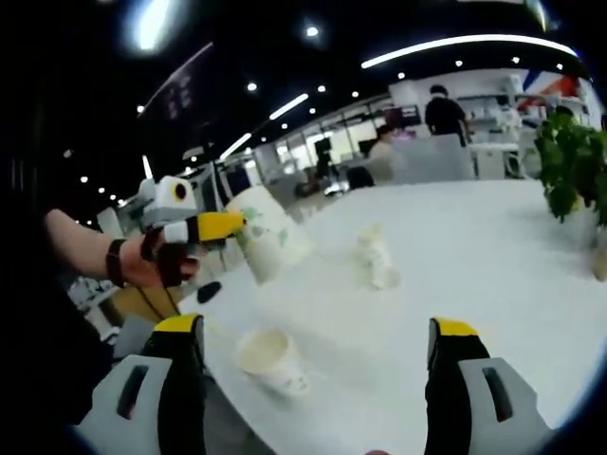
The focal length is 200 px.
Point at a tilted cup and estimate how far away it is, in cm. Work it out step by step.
Pixel: (267, 244)
Edges: (240, 246), (289, 215)
Apparent span = √((289 − 240)² + (246 − 215)²) = 58 px
Physical span ≈ 5.8 cm
Depth = focal length × physical span / apparent span = 200 × 5.8 / 58 = 20.0 cm
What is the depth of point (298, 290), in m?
0.461
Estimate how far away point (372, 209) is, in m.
0.847
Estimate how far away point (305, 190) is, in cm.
571.1
